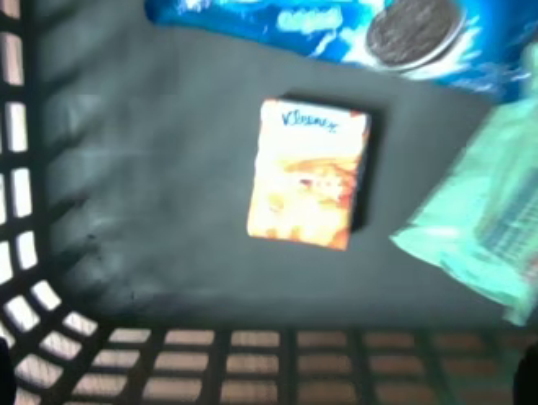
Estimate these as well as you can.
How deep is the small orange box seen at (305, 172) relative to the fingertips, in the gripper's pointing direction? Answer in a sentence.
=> Along where the gripper points, the separation between its tips and the small orange box seen at (305, 172) is 0.175 m.
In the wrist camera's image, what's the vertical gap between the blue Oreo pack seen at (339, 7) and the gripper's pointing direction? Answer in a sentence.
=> Relative to where the jaws point in the wrist view, the blue Oreo pack seen at (339, 7) is 0.033 m up.
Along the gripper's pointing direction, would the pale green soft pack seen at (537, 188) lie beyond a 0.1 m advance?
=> yes
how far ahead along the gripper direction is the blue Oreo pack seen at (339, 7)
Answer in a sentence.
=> The gripper's remaining advance to be level with the blue Oreo pack seen at (339, 7) is 0.208 m.
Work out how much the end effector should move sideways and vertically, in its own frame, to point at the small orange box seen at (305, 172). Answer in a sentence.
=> The in-plane displacement from the gripper axis to the small orange box seen at (305, 172) amounts to 0.022 m to the right and 0.043 m down.
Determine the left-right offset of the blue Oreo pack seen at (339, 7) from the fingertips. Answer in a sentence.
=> The side offset from the fingertips to the blue Oreo pack seen at (339, 7) works out to 0.039 m to the right.
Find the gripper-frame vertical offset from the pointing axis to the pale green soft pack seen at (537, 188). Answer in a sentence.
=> The up/down offset of the pale green soft pack seen at (537, 188) from the tool axis, in gripper coordinates, is 0.051 m down.
